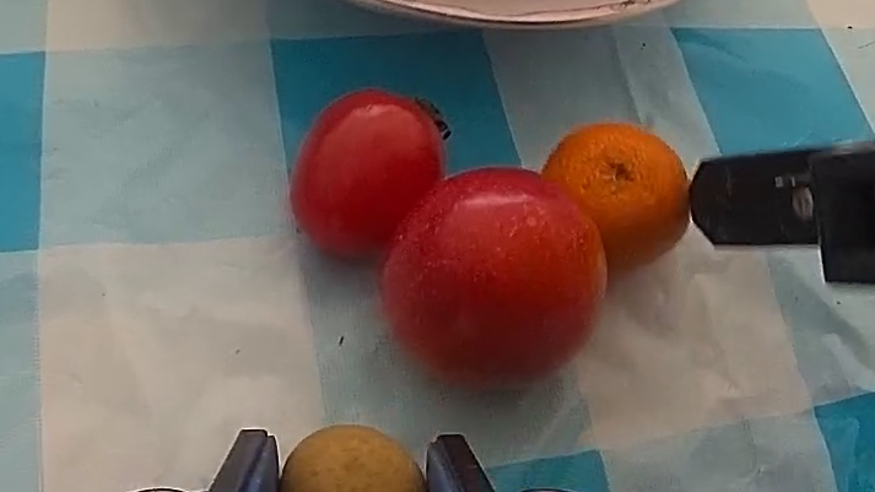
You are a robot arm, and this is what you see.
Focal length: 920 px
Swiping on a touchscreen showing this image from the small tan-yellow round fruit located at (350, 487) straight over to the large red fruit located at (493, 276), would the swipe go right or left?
Right
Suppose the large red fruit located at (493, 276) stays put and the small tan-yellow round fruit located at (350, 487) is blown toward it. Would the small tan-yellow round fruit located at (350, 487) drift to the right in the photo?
Yes
